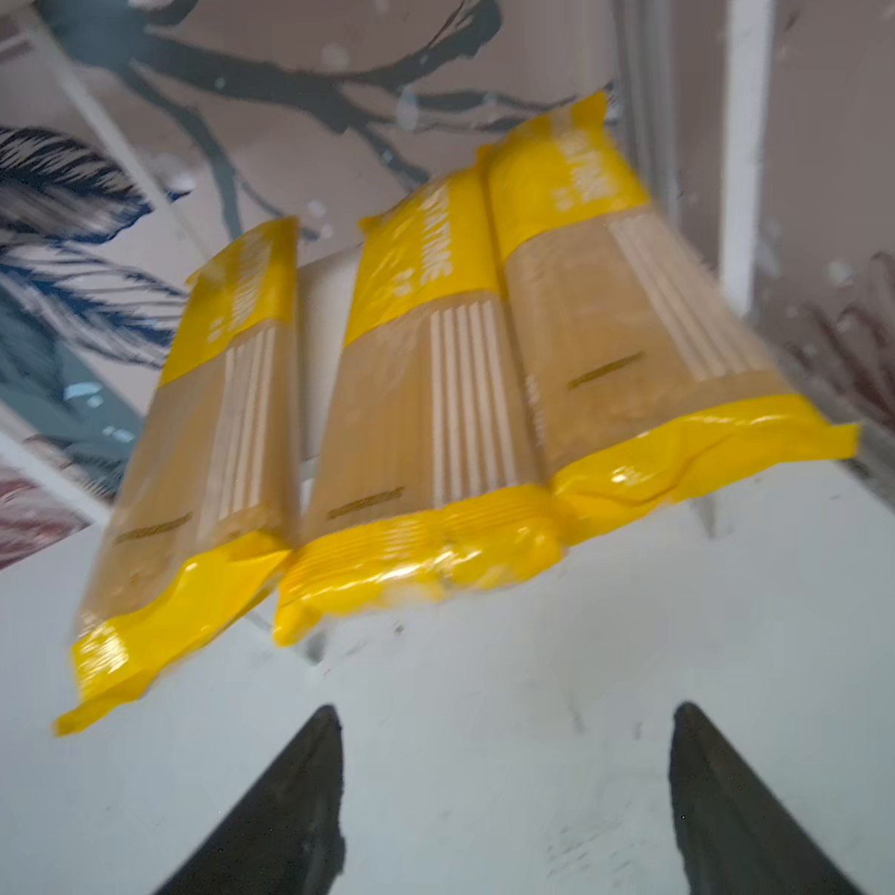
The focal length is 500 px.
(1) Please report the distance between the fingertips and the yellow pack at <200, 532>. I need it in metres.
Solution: approximately 0.133m
